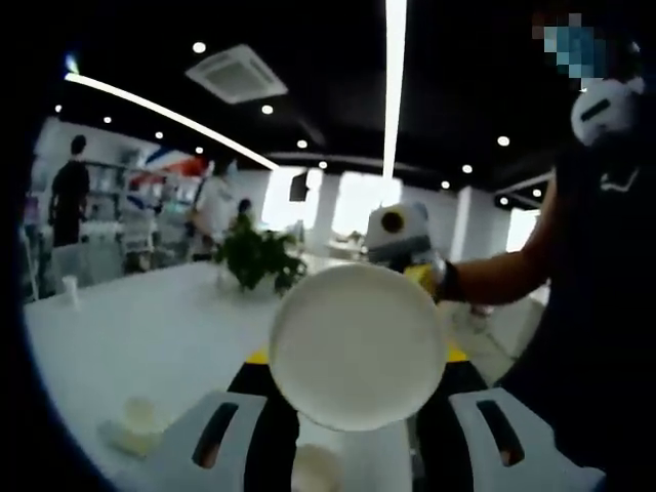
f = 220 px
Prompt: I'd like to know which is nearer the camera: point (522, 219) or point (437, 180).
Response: point (522, 219)

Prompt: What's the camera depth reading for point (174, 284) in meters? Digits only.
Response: 0.73

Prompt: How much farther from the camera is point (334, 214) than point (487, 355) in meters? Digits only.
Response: 3.76

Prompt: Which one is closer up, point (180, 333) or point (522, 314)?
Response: point (180, 333)

